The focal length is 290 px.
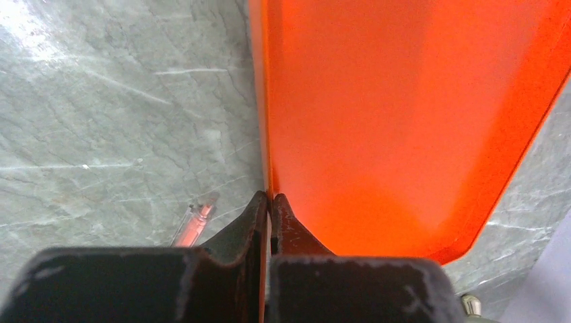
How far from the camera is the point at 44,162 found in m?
0.136

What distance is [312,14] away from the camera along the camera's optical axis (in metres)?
0.127

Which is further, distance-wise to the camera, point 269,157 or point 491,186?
point 491,186

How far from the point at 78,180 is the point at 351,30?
0.154m

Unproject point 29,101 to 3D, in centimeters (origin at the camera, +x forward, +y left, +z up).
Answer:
(12.0, 10.6, 2.6)

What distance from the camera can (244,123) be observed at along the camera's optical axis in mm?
154

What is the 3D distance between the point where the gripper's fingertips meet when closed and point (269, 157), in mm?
22

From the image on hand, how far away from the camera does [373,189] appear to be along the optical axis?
202 mm

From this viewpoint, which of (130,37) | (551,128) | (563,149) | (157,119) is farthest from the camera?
(563,149)

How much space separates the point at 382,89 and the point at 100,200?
0.543ft

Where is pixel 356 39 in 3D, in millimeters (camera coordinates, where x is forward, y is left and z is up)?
(139, -35, 60)

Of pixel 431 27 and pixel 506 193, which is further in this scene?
pixel 506 193

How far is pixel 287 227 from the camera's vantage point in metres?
0.096

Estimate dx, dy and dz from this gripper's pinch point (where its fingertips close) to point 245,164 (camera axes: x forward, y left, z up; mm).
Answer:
(21, 17, 17)

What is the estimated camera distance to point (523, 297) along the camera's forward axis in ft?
1.551

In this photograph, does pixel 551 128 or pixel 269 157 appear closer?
pixel 269 157

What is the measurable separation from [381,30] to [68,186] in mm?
175

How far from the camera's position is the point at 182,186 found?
0.166 m

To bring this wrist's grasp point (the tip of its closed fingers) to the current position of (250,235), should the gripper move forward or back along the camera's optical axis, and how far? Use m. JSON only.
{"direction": "back", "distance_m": 0.060}

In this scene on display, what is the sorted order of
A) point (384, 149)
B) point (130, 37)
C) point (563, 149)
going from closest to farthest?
point (130, 37), point (384, 149), point (563, 149)

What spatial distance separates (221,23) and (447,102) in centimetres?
14.2

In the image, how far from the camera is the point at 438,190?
0.226 meters

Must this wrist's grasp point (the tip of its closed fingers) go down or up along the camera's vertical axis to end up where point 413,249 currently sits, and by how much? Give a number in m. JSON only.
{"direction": "down", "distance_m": 0.061}

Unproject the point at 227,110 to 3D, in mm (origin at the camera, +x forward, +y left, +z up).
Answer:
(147, 29, 27)

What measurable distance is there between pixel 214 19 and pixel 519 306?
2.118 ft

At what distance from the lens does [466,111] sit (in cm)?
18.9

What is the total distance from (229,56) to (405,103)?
10.4 centimetres
